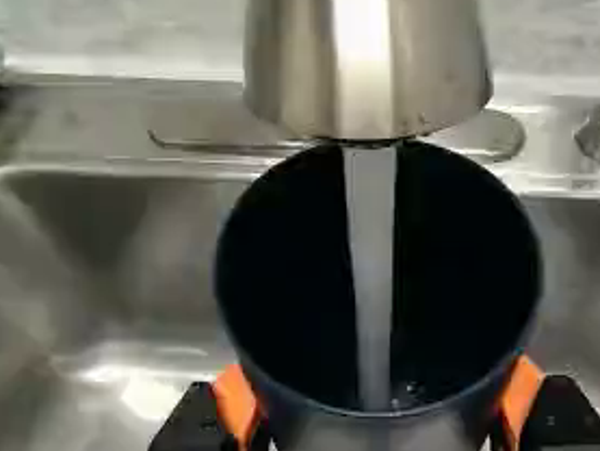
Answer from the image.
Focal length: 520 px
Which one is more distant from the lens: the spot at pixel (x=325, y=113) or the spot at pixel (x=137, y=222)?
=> Farther: the spot at pixel (x=137, y=222)
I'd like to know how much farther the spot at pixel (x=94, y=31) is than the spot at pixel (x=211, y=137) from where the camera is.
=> About 0.069 meters.
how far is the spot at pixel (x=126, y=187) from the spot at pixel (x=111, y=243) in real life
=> Straight line: 0.057 meters.
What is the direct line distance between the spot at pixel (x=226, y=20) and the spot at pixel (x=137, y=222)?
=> approx 0.162 meters
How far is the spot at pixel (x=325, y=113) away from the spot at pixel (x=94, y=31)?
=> About 0.391 meters apart.
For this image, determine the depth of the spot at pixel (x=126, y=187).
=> Roughly 0.362 meters from the viewpoint.
